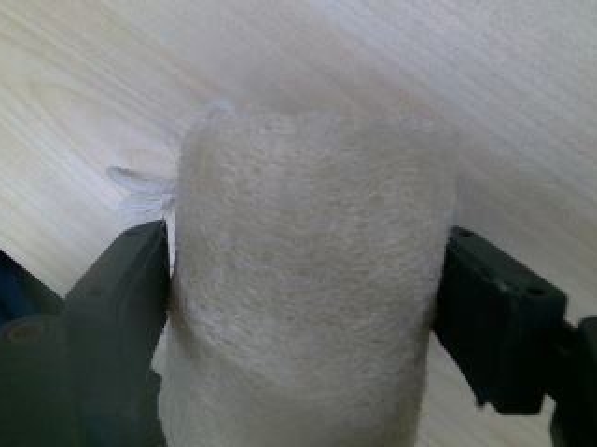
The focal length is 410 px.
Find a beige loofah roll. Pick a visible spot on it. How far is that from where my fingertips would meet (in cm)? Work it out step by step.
Where the fingertips would meet: pixel (288, 254), depth ≈ 11.2 cm
Beige loofah roll: pixel (316, 190), depth ≈ 7.2 cm
Ahead = object depth − fingertip depth = 7.2 − 11.2 = -4.0 cm
Right of the fingertips ≈ 0.2 cm
Down from the fingertips ≈ -1.4 cm
Straight-line distance = √(ahead² + right² + down²) = √((-4.0)² + 0.2² + (-1.4)²) = 4.2 cm
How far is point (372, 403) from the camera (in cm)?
7.9
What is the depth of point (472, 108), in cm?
10.7
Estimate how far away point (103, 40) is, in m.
0.129
